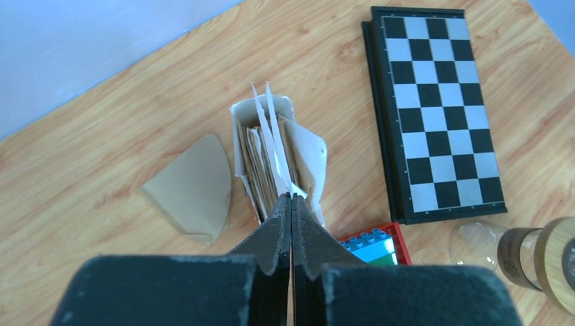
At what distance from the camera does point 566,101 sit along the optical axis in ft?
1.67

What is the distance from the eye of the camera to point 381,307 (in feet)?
0.10

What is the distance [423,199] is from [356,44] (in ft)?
0.83

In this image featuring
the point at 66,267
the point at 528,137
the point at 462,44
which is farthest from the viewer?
the point at 528,137

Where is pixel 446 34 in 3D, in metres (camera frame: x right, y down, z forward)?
(0.242, -0.196, 0.449)

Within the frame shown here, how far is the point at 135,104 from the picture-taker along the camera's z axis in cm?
39.7

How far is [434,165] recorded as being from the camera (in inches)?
15.97

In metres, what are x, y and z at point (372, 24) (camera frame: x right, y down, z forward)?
(0.126, -0.203, 0.437)

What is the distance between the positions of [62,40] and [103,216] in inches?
7.82

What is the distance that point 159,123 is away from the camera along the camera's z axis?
39.7cm

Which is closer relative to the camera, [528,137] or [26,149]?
[26,149]

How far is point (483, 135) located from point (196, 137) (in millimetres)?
407

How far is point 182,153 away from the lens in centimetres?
39.5

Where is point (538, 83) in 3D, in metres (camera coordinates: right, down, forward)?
(0.438, -0.138, 0.507)

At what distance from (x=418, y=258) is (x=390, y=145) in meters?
0.17

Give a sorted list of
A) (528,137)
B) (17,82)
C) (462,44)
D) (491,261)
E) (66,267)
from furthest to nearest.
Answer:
(528,137) → (462,44) → (491,261) → (66,267) → (17,82)

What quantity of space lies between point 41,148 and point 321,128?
35.6 centimetres

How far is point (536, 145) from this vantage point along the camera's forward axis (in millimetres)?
483

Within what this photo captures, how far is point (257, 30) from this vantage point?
443mm

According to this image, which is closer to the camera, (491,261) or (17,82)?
(17,82)

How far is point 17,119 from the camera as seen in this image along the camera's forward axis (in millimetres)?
355

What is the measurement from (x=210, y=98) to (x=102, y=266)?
402 millimetres

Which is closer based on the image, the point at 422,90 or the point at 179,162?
the point at 179,162
